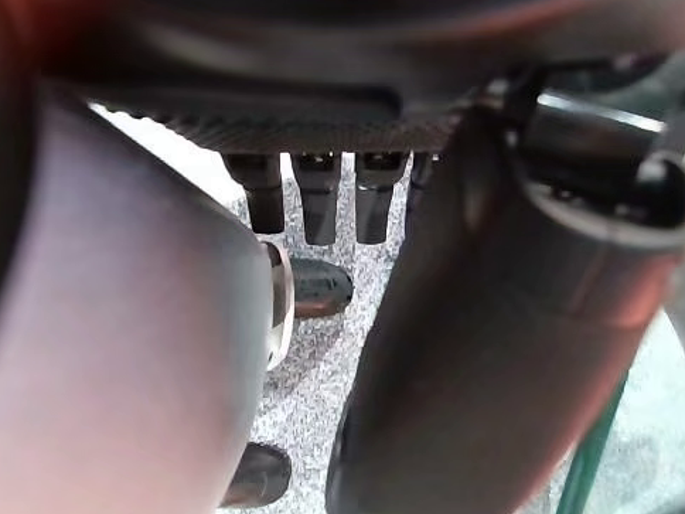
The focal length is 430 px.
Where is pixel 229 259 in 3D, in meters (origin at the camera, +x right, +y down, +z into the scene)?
(-0.023, 0.001, 0.088)

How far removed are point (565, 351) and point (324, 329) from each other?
48.7cm

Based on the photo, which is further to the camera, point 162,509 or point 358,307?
point 358,307

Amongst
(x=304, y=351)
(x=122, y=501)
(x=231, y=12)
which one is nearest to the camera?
(x=231, y=12)

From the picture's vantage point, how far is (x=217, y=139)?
0.082m

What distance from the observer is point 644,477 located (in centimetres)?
63.6

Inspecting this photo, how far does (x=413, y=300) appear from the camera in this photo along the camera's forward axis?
0.073m

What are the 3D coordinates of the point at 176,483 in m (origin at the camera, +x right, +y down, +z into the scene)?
(-0.033, 0.045, 0.084)

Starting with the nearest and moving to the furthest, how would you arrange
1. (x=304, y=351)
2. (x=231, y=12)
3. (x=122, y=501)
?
(x=231, y=12) < (x=122, y=501) < (x=304, y=351)

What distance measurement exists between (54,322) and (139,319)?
0.013 m

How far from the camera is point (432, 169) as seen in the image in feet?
0.225

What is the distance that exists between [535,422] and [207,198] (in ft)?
0.246

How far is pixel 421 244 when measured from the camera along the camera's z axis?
0.232ft

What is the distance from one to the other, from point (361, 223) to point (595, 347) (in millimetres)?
139

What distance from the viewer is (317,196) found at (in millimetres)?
188

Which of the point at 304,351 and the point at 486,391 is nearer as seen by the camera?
the point at 486,391

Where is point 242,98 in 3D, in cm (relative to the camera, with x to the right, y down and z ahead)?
(-1.5, -2.3, 6.4)

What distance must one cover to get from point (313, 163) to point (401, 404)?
10.1cm

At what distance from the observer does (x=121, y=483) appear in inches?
2.81

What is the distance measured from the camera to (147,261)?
7.1cm

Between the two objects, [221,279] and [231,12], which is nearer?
[231,12]

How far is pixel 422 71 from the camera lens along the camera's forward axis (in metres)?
0.057
